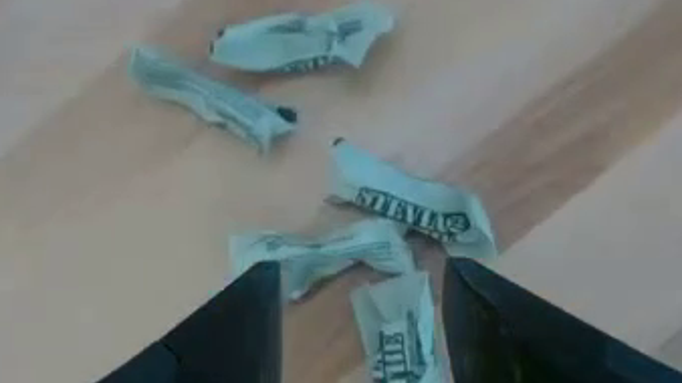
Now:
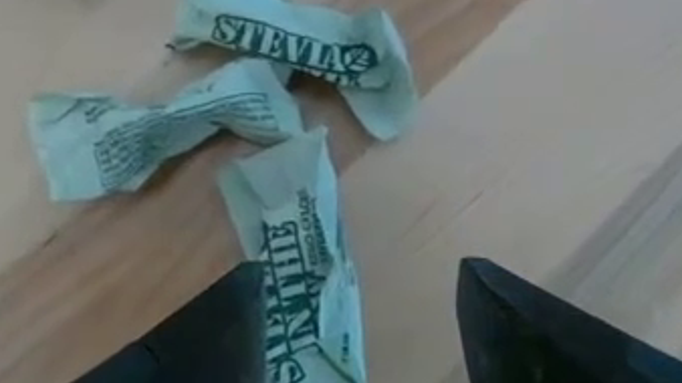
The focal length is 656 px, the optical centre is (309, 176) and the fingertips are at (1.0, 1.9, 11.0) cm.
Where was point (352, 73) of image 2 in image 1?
[450, 233]
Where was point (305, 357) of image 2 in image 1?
out of view
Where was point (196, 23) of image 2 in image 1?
[346, 189]
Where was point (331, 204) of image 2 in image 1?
[429, 325]
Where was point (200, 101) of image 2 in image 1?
[344, 246]
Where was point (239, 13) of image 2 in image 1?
[375, 187]
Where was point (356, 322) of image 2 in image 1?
out of view
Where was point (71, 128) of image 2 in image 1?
[256, 253]
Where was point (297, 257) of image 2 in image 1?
[402, 359]
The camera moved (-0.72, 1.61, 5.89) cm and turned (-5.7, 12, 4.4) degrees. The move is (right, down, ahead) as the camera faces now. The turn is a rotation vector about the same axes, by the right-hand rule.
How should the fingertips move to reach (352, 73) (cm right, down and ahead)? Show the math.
Match in image 1: (450, 233)
Lens distortion: small
Without the rotation = (450, 233) rotated by (5.7, -12, -4.4) degrees = (312, 161)
Parallax in y = 161 - 73 = 88 px
Pixels from centre = 161 - 176 = -15 px
Depth = (focal length * move down - pixels from centre * move ahead) / parallax = (656 * 1.61 - (-15) * 5.89) / 88 = (1056.16 - (-88.35)) / 88 = 1144.51 / 88 = 13.0 cm
Right of the camera = (x - centre x) * depth / focal length = (352 - 309) * 13.0 / 656 = 0.9 cm
Down from the camera = (y - centre y) * depth / focal length = (73 - 176) * 13.0 / 656 = -2.0 cm
From the fingertips = (right, down, depth) - fingertips = (0.9, -2.0, 13.0) - (1.0, 1.9, 11.0) = (-0.1, -3.9, 2.0) cm
If I closed now, would that point be between the fingertips? no
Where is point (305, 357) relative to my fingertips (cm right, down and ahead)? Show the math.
Match in image 1: out of view, so can't triangulate
Depth by eye ≈ 12.7 cm
Right of the camera = (x - centre x) * depth / focal length = (305 - 309) * 12.7 / 656 = -0.1 cm
Down from the camera = (y - centre y) * depth / focal length = (357 - 176) * 12.7 / 656 = 3.5 cm
From the fingertips = (right, down, depth) - fingertips = (-0.1, 3.5, 12.7) - (1.0, 1.9, 11.0) = (-1.1, 1.6, 1.7) cm
If I closed now, would that point be between the fingertips? no
